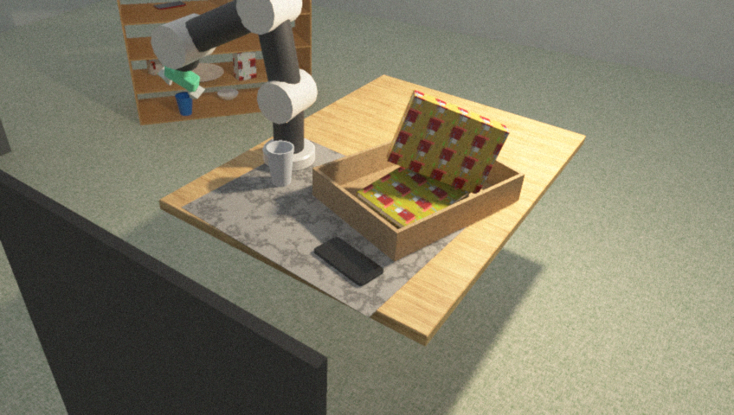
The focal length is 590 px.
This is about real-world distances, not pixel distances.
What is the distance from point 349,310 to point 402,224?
80.2cm

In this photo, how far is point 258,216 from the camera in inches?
51.90

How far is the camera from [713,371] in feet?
6.087

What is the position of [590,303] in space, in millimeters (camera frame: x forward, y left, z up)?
(2079, -792, -341)

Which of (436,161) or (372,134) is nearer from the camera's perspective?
(436,161)

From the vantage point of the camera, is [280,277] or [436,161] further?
[280,277]

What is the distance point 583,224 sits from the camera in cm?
247.6

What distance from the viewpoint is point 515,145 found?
1.659 meters

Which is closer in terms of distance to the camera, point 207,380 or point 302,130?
point 207,380

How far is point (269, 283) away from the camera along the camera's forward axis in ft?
6.825

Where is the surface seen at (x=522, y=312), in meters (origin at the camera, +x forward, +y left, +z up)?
(2.026, -0.536, -0.362)

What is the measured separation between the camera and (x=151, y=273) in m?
0.794

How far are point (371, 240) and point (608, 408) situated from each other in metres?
0.982

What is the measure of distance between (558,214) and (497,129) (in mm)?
1348

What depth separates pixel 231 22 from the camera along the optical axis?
1.318 m

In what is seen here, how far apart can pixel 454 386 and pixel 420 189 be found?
71.1cm

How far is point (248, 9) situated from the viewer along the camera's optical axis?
128.8 centimetres
